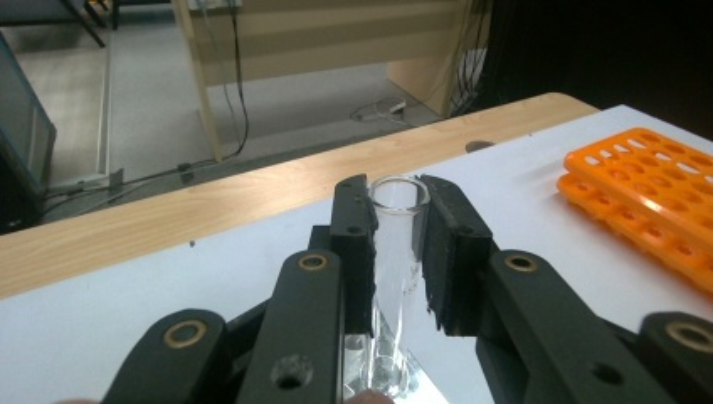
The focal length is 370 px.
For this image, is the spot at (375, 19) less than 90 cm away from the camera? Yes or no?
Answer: no
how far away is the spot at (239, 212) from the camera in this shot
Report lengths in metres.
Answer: 0.350 m
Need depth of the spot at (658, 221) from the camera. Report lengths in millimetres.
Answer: 274 mm
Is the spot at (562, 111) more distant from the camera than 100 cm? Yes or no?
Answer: no
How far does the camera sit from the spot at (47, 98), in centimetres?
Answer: 198.4 cm
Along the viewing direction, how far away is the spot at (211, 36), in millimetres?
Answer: 1261 mm
